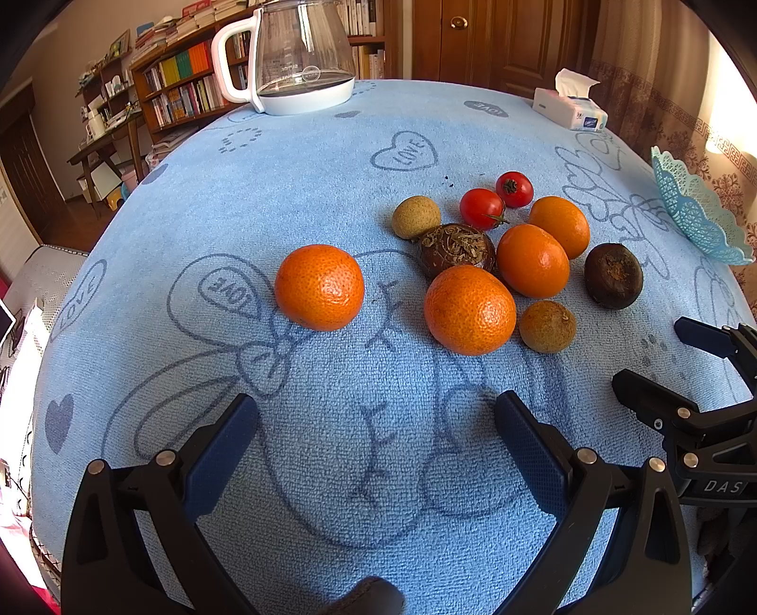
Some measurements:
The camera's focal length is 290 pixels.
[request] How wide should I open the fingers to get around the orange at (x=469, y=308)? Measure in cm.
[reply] 3.8cm
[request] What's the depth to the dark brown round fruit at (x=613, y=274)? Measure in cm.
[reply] 12.8cm
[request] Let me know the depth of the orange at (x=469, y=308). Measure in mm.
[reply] 102mm
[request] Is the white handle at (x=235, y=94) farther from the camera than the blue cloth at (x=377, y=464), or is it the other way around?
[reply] the white handle
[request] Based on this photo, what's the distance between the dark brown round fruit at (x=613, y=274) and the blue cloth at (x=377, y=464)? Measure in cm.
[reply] 16.2cm
